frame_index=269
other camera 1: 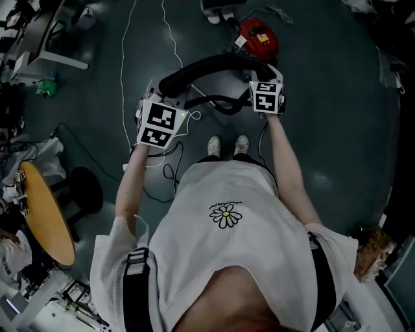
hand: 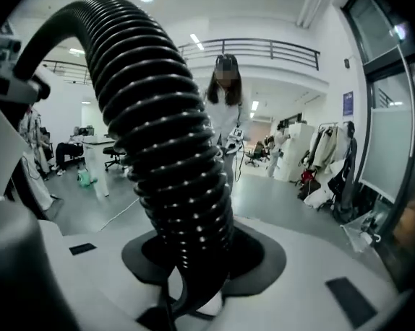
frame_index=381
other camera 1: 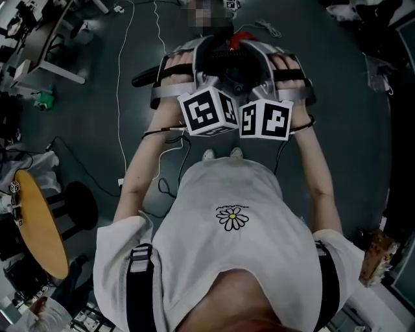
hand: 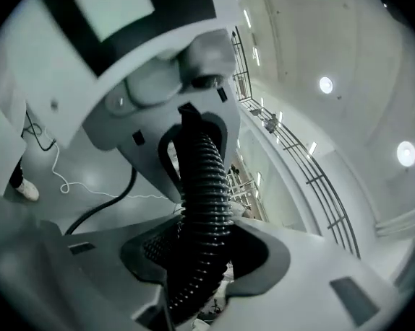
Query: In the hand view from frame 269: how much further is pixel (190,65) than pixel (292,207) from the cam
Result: 0.76 meters
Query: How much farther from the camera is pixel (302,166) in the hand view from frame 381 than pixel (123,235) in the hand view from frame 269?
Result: 1.93 meters
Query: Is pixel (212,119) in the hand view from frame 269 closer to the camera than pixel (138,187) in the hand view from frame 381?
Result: yes
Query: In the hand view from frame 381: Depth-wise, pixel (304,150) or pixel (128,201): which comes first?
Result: pixel (128,201)
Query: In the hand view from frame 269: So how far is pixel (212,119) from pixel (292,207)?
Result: 1.88 meters
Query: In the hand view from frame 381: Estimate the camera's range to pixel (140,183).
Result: 1.31 meters
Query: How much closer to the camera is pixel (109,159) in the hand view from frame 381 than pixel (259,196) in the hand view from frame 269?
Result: 0.89 meters
